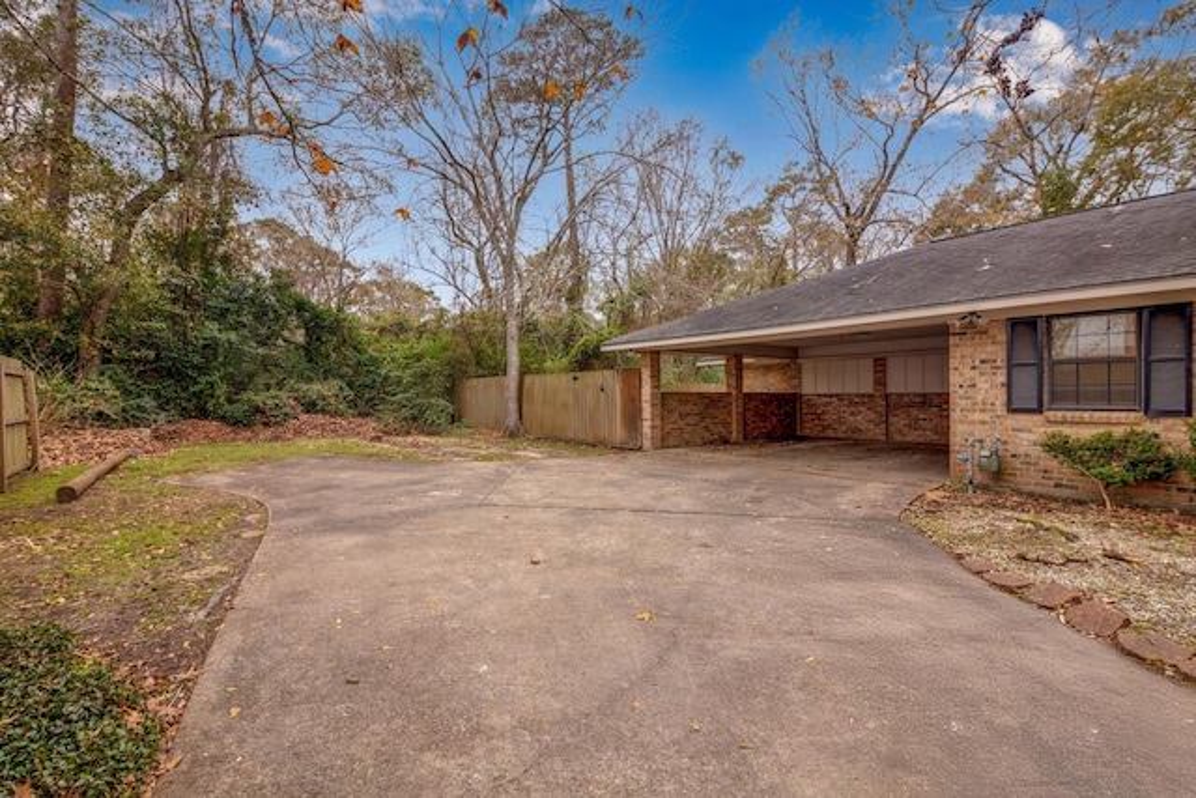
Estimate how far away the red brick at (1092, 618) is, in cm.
324.2
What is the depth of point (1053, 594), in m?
3.596
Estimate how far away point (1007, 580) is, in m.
3.919
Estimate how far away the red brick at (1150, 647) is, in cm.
289.3
